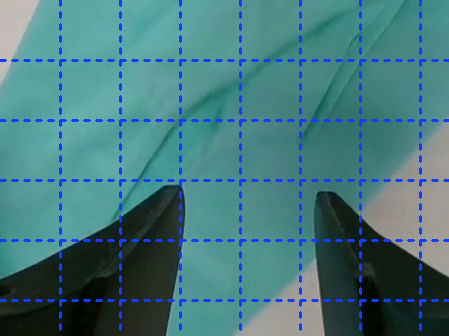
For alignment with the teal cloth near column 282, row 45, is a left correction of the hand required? no
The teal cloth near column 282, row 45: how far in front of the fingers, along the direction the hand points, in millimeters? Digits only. 143
